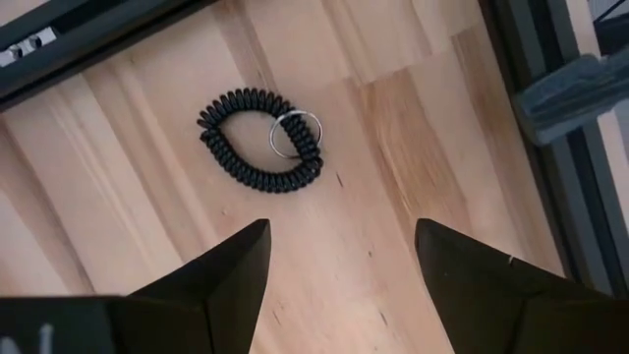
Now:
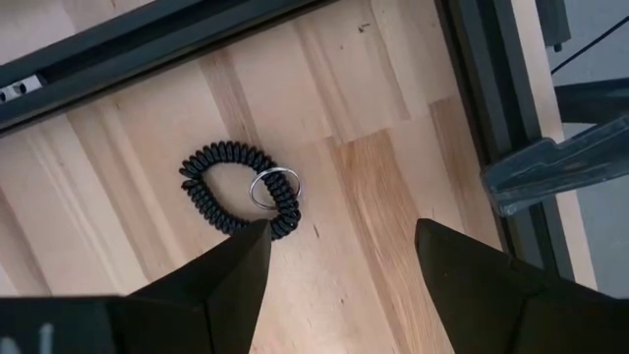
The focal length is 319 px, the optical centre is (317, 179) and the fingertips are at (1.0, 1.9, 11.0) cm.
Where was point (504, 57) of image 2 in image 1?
out of view
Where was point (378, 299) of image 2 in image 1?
[408, 251]
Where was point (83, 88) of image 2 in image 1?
[96, 36]
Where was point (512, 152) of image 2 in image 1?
[547, 74]
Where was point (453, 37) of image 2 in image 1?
out of view
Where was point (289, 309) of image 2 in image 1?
[314, 263]
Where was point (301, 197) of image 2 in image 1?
[322, 142]
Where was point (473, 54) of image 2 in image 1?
out of view
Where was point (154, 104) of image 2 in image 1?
[169, 56]
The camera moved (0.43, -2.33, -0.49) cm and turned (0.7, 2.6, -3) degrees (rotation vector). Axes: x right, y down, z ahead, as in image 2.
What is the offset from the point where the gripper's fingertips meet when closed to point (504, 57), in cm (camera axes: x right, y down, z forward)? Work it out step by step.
Match in image 1: out of view, so can't triangulate
Estimated depth ~ 12.6 cm
Right of the camera = (x - centre x) * depth / focal length = (504 - 317) * 12.6 / 319 = 7.4 cm
Down from the camera = (y - centre y) * depth / focal length = (57 - 179) * 12.6 / 319 = -4.8 cm
From the fingertips = (right, down, depth) - fingertips = (7.4, -4.8, 12.6) - (1.0, 1.9, 11.0) = (6.4, -6.7, 1.6) cm
If I closed now, would that point be between the fingertips? no
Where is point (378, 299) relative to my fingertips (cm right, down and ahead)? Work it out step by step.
Match in image 1: (408, 251)
Lens distortion: small
Without the rotation = (408, 251) rotated by (-0.7, -2.6, 3) degrees = (389, 259)
Shift in y = 259 - 299 = -40 px
Pixels from centre = 259 - 179 = 80 px
Depth = (focal length * move down - pixels from centre * move ahead) / shift = (319 * (-2.33) - 80 * (-0.49)) / (-40) = (-743.27 - (-39.2)) / (-40) = -704.07 / (-40) = 17.6 cm
Right of the camera = (x - centre x) * depth / focal length = (378 - 317) * 17.6 / 319 = 3.4 cm
Down from the camera = (y - centre y) * depth / focal length = (299 - 179) * 17.6 / 319 = 6.6 cm
From the fingertips = (right, down, depth) - fingertips = (3.4, 6.6, 17.6) - (1.0, 1.9, 11.0) = (2.4, 4.7, 6.6) cm
If I closed now, would that point be between the fingertips? no
